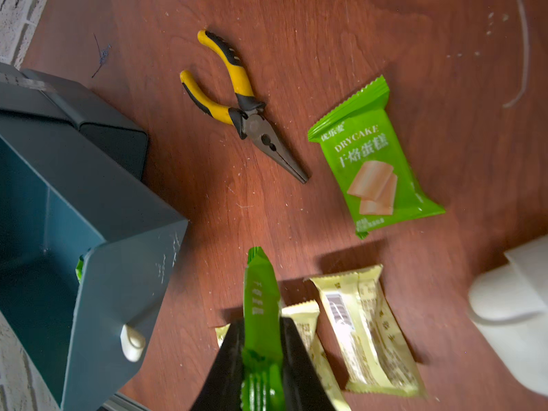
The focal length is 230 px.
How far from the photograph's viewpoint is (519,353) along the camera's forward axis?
102mm

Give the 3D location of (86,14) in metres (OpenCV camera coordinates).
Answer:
(-0.277, -0.263, 0.326)

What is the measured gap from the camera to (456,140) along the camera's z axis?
12.8 centimetres

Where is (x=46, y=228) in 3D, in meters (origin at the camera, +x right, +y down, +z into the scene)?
(-0.302, 0.029, 0.293)

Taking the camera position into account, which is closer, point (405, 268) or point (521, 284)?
point (521, 284)

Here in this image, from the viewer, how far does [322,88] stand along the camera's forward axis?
0.161 meters

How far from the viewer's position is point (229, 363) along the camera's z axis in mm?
70

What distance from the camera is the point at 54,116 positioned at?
0.685ft

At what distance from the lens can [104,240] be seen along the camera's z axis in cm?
12.0

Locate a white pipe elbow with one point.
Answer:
[543, 320]

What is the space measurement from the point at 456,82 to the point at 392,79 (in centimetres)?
3.1

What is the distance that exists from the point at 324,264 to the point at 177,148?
7.53 inches

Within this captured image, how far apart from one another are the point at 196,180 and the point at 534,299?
24.3 cm

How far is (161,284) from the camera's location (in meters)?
0.179

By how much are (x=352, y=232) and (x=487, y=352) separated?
9.1 centimetres

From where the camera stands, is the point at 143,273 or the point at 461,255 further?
the point at 143,273

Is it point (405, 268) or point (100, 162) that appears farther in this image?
point (100, 162)

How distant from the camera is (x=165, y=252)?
0.539 ft
